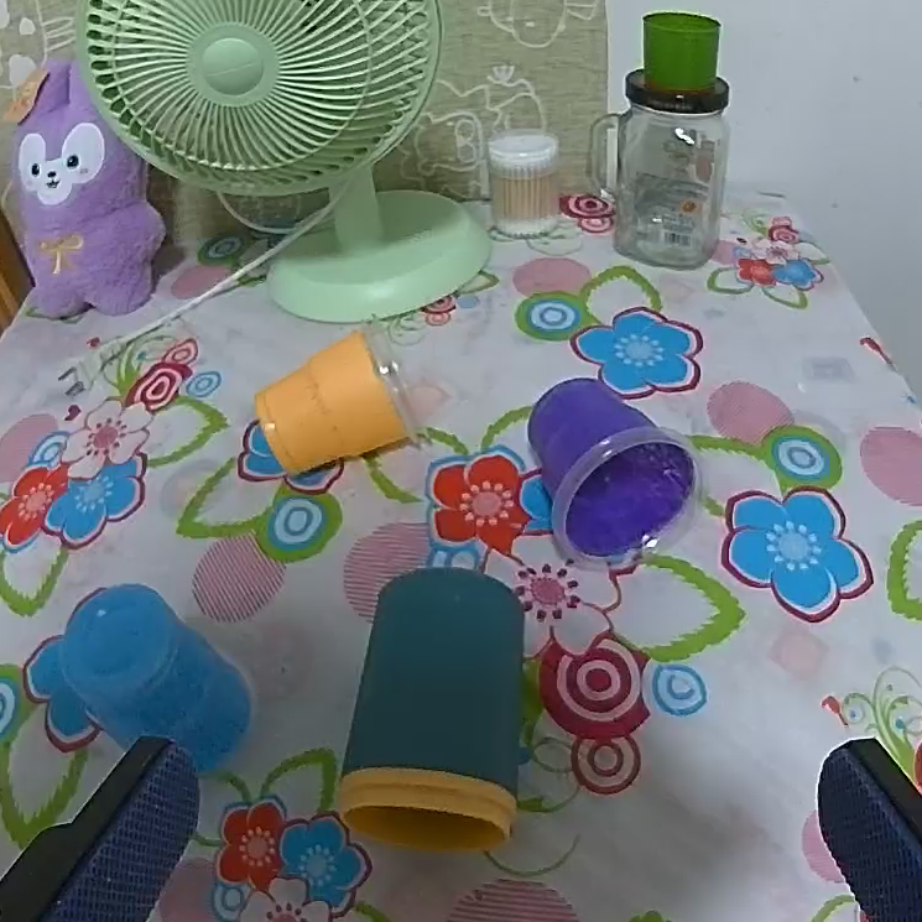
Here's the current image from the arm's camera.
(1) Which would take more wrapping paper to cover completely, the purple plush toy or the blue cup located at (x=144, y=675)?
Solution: the purple plush toy
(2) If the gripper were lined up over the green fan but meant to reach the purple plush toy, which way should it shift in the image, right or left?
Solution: left
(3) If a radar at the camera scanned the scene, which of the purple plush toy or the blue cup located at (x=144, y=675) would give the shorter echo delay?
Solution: the blue cup
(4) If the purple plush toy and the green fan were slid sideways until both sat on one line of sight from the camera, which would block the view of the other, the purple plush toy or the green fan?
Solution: the green fan
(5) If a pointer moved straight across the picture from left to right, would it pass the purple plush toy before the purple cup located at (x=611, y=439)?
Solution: yes
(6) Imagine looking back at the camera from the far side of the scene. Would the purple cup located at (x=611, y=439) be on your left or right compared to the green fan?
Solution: left
